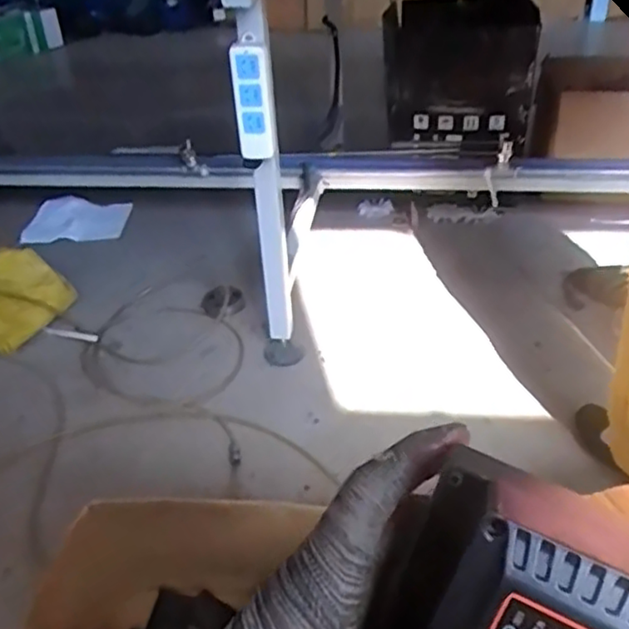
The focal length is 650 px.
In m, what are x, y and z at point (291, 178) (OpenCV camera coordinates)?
(-0.052, -0.310, 1.492)

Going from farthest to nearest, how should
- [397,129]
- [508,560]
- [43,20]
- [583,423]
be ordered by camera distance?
[43,20]
[397,129]
[583,423]
[508,560]

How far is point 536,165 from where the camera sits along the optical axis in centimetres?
142.4

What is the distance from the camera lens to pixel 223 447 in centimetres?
112.4

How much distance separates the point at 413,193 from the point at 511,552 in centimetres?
144.7

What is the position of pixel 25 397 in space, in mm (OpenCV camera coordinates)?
(-606, 174, 1372)

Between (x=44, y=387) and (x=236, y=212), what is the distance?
553mm

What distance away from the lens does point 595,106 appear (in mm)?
1512

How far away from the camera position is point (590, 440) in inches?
43.06

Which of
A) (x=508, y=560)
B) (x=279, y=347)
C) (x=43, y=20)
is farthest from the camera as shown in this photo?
(x=43, y=20)

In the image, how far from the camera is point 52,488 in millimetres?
1147

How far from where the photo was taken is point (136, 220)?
1673 mm

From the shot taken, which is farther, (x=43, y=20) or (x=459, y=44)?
(x=43, y=20)

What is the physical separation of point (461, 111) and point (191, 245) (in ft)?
2.289

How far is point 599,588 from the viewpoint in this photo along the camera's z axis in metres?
0.212

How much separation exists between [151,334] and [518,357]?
2.582 feet

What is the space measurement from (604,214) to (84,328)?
1227 millimetres

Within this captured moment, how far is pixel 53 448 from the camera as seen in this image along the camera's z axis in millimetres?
1143

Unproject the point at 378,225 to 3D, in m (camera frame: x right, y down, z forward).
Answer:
(0.162, -0.225, 1.664)

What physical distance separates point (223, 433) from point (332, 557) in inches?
35.01

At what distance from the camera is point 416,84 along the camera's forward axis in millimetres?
1565

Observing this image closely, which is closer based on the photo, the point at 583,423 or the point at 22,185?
the point at 583,423

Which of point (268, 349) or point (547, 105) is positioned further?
point (547, 105)
